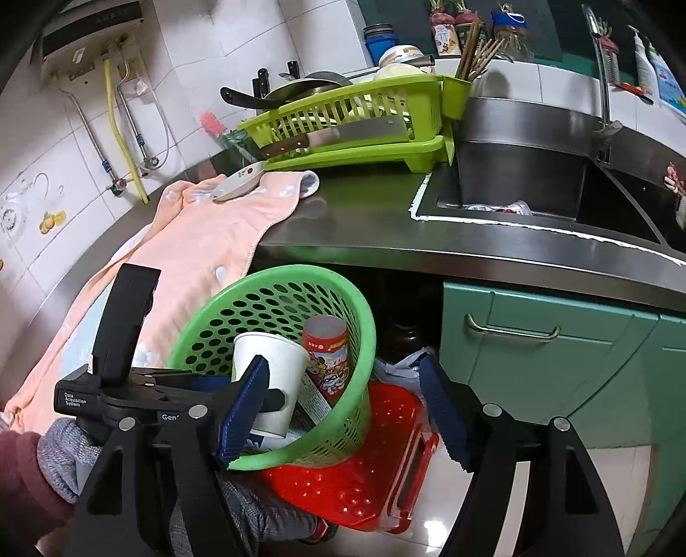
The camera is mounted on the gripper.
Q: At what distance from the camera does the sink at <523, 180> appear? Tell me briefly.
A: The depth is 51.4 cm.
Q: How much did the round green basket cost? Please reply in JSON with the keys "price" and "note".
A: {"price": null, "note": "The photo can't show what the basket cost."}
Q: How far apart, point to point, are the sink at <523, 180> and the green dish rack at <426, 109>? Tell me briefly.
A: Looks like 37.8 cm.
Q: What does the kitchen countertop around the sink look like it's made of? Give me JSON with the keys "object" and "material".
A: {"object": "countertop", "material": "metal, probably stainless steel"}
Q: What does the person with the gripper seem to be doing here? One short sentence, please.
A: They seem to be using the gripper to put a white cup into a basket or take it out.
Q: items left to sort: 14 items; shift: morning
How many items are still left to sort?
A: 14 items
